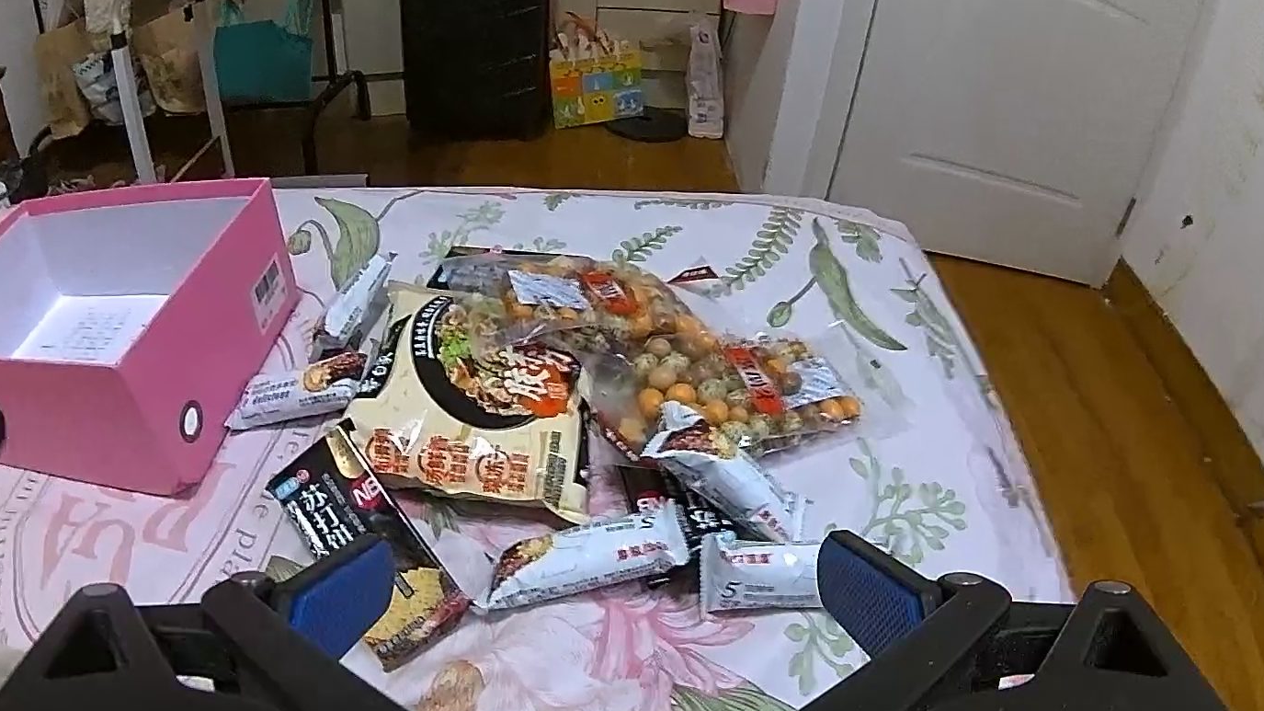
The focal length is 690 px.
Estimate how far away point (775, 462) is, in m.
0.402
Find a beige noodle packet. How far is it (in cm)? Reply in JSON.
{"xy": [446, 418], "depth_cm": 37.4}
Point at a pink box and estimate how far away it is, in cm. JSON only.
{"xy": [114, 318], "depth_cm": 48.5}
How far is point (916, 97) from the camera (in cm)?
121.9
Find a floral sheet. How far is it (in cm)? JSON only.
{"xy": [553, 663], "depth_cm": 31.0}
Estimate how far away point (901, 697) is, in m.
0.062
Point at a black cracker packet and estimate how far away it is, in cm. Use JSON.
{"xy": [328, 493], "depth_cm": 32.8}
